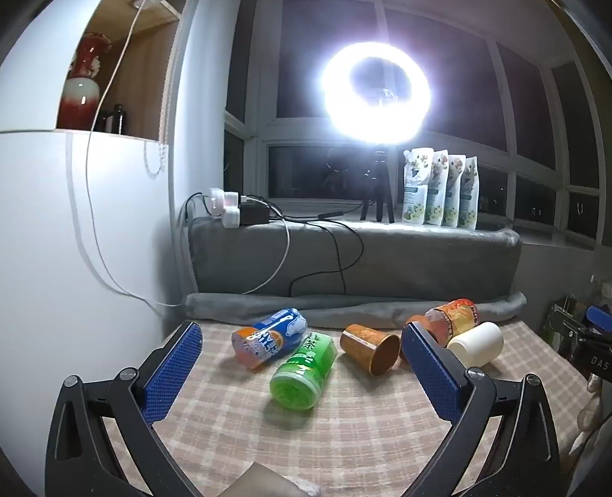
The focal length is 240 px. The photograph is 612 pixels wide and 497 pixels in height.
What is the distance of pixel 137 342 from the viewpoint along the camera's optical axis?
0.360 metres

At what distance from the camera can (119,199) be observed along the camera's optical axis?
1.061 ft

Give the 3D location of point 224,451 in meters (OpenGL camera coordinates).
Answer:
(-0.094, -0.235, -0.188)

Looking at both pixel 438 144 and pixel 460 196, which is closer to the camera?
pixel 460 196

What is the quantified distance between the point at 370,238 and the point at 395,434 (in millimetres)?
361

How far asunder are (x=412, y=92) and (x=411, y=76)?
0.152ft

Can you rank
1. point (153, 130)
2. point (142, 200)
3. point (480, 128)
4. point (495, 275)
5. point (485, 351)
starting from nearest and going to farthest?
point (485, 351)
point (142, 200)
point (153, 130)
point (495, 275)
point (480, 128)

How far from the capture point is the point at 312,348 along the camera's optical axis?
325 mm

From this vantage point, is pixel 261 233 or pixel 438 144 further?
pixel 438 144

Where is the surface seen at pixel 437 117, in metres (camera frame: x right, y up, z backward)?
(0.764, 0.766, -1.078)

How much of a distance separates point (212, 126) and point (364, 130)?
1.528 feet

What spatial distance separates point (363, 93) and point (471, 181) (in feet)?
1.377

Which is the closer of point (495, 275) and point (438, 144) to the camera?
point (495, 275)

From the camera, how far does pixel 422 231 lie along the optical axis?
469mm

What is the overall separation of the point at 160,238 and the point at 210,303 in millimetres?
187

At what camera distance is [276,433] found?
22.5cm

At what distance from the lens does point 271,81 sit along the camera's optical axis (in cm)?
105.4

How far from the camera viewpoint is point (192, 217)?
534 mm

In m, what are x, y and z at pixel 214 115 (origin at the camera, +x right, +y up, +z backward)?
(-0.293, 0.434, -0.644)

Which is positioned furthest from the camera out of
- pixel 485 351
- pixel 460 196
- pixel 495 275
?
pixel 460 196

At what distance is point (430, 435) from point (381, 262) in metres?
0.348

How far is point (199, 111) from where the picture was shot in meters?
0.544

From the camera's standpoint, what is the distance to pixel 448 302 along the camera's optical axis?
0.464 m
